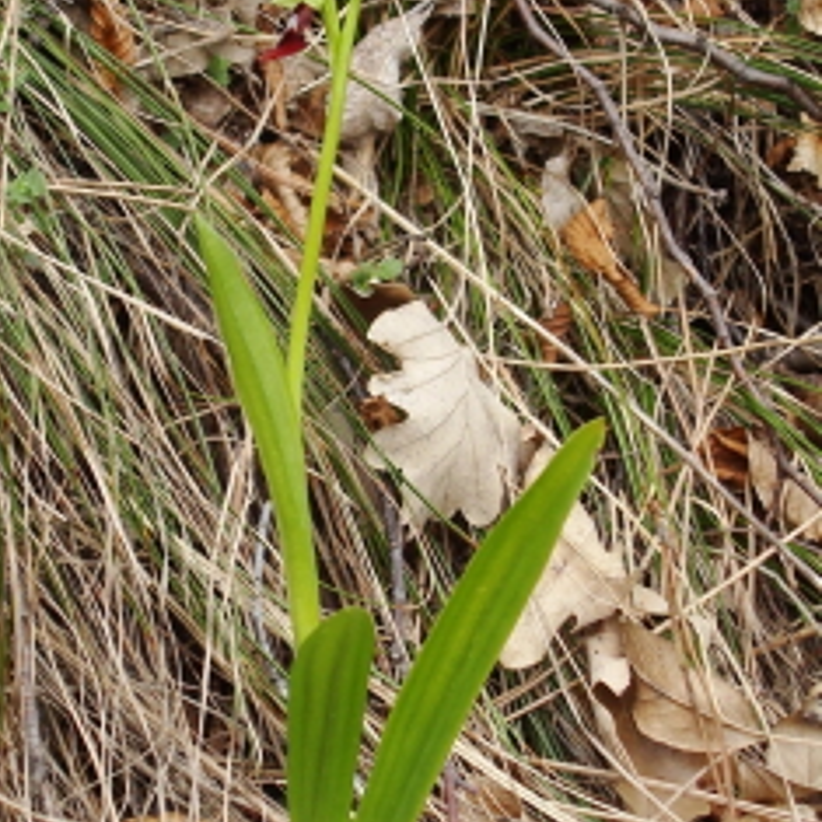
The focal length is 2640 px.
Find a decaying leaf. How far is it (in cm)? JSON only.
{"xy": [442, 421], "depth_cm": 69.8}
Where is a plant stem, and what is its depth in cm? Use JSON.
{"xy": [320, 201], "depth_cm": 50.4}
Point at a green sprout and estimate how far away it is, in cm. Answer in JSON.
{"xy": [348, 641], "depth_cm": 48.7}
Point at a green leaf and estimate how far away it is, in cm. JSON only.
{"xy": [456, 669], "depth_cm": 49.8}
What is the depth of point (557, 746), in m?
0.69
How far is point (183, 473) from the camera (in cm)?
67.1
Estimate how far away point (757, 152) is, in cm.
82.1
